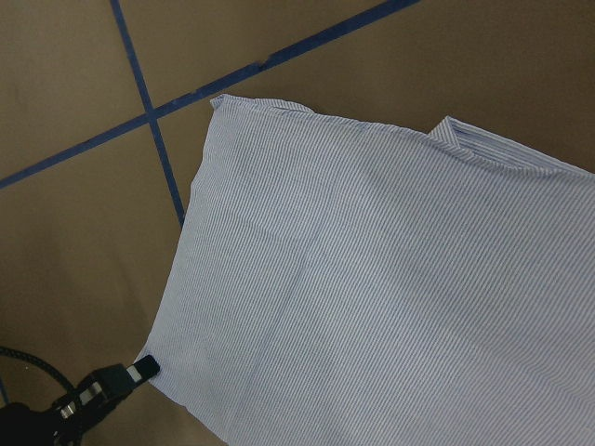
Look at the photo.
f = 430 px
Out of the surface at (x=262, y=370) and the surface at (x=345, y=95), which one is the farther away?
The surface at (x=262, y=370).
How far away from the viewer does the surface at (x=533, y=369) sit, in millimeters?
306 millimeters.
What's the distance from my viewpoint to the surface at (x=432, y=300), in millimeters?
326 millimeters.
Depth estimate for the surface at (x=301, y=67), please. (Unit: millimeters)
347 millimeters.
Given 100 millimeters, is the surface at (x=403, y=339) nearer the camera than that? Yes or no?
No.
